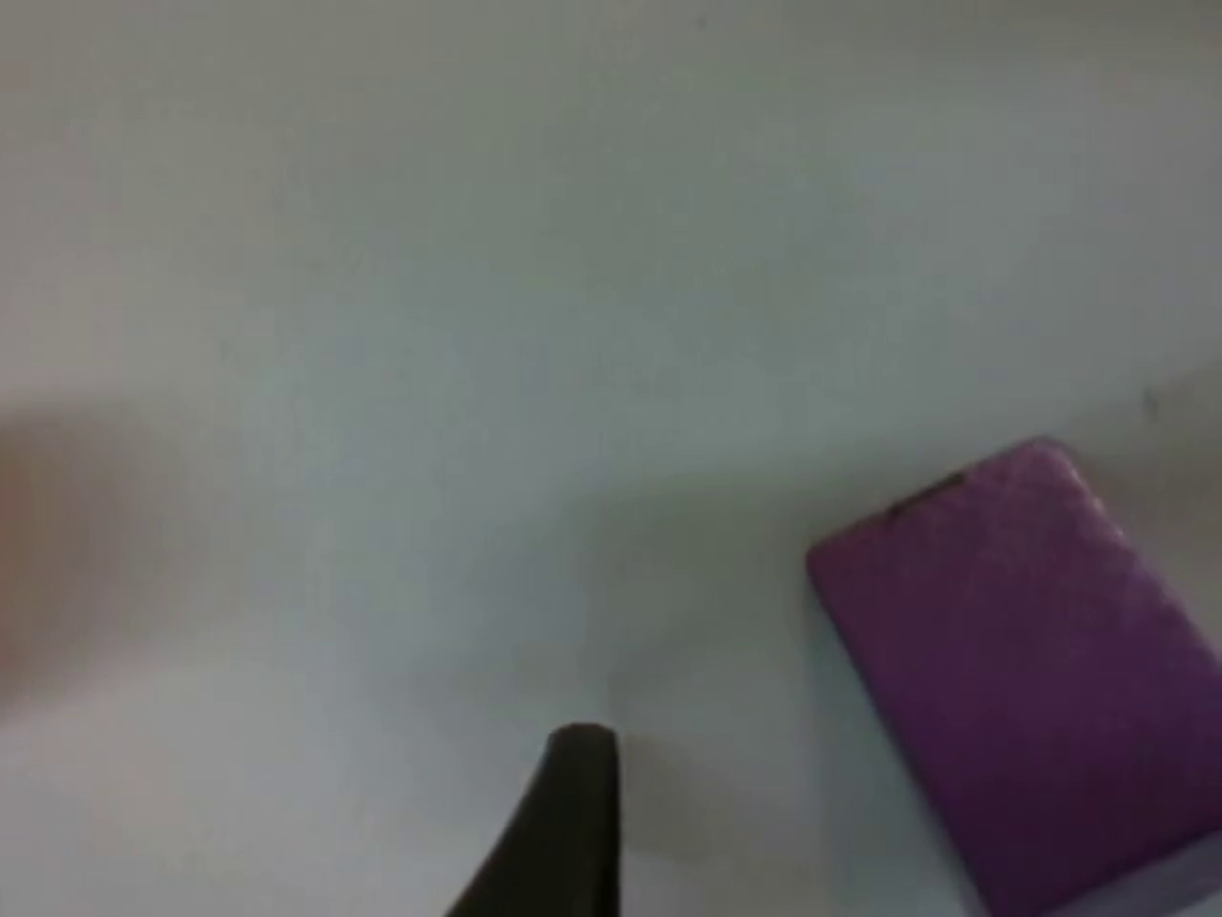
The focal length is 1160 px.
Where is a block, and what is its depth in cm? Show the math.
Position in the image: (1024, 661)
Edge pixels: (910, 773), (1194, 624)
Apparent size = sqrt((1194 - 910)^2 + (773 - 624)^2) = 321 px
Physical size ≈ 3.0 cm
Depth = focal length * physical size / apparent size = 1160 * 3.0 / 321 = 10.8 cm
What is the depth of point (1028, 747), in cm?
10.7
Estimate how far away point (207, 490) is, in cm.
12.2
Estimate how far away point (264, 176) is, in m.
0.116
